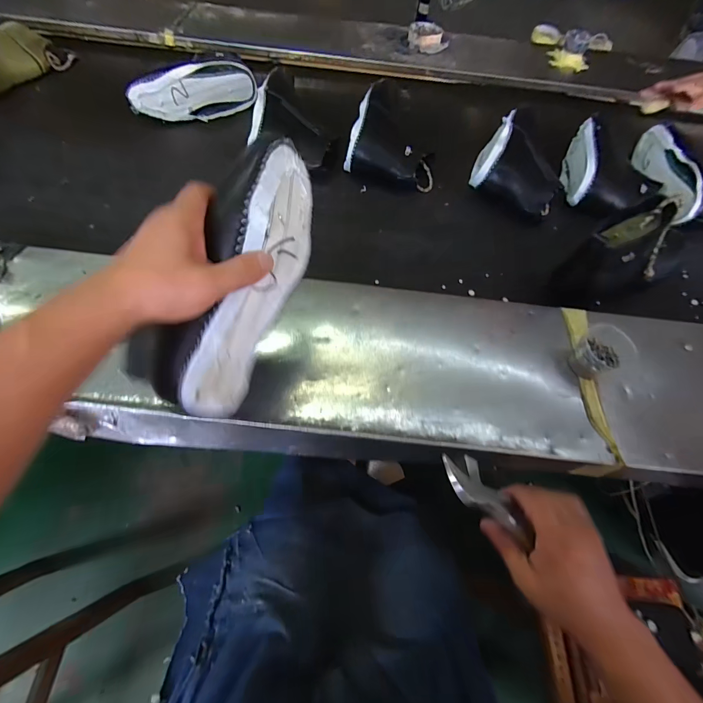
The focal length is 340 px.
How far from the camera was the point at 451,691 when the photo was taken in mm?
423

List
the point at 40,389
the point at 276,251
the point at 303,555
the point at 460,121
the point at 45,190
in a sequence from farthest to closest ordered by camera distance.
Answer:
the point at 460,121
the point at 45,190
the point at 303,555
the point at 276,251
the point at 40,389

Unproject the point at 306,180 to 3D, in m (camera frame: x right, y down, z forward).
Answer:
(-0.043, -0.161, 0.316)

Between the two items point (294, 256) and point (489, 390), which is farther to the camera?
point (489, 390)

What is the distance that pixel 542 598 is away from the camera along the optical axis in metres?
0.294

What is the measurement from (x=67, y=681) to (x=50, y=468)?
0.482 m

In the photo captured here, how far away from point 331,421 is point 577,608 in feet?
0.912

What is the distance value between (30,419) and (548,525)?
1.338 feet

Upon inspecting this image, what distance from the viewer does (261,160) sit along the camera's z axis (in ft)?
0.906

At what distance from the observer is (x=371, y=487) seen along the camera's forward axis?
59.7cm

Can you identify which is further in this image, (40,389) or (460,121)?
(460,121)

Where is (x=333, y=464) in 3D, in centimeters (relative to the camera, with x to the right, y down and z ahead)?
(-3.3, 20.3, 60.5)

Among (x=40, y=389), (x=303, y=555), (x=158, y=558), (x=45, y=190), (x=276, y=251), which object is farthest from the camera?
(x=158, y=558)

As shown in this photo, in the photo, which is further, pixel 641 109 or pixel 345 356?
pixel 641 109

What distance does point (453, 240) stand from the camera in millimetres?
595

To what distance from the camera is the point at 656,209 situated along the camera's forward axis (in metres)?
0.462

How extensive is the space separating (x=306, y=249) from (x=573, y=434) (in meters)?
0.383

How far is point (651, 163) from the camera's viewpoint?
681 millimetres

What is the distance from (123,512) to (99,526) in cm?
5.7

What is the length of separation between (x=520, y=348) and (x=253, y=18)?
1.030 m

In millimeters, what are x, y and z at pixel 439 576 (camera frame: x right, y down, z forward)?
(135, 345, 515)

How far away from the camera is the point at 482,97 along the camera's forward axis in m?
0.805

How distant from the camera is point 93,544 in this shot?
0.895m
